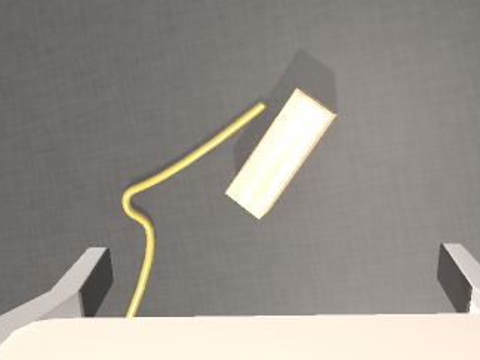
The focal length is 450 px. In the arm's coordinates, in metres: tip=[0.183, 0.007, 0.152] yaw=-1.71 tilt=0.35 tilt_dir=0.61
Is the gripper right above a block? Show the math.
Block: pixel (280, 153)
Spot straight below the gripper: (328, 191)
Error right in the picture ≈ -0.022 m
Error up in the picture ≈ 0.023 m
Picture right, in the arm's axes = (cos(yaw), sin(yaw)) = (cos(-1.71), sin(-1.71)) = (-0.139, -0.990)
Picture up, in the arm's axes = (-sin(yaw), cos(yaw)) = (0.990, -0.139)
Move = error right × picture right + error up × picture up = -0.022 × (-0.139, -0.990) + 0.023 × (0.990, -0.139) = (0.026, 0.019) m
Goal = tip + move = (0.183, 0.007) + (0.026, 0.019) = (0.209, 0.026) m
Length of the move = √(0.026² + 0.019²) = 0.032 m
Lined up (within 0.02 m)? 0.032 ≥ 0.02, so no
